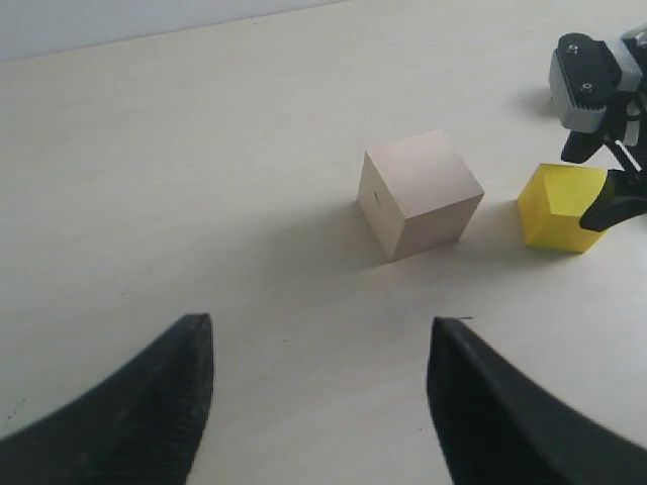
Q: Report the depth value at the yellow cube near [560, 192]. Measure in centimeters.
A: 45.8 cm
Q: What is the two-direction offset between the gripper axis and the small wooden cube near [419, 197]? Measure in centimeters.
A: 8.2 cm to the right; 5.9 cm down
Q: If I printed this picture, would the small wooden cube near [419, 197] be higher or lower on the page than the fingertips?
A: Higher
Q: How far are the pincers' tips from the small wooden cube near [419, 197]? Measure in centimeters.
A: 31.9 cm
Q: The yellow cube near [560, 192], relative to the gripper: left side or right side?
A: Right
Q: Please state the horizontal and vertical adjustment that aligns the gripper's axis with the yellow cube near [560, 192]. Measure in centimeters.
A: 21.7 cm to the right; 6.5 cm down
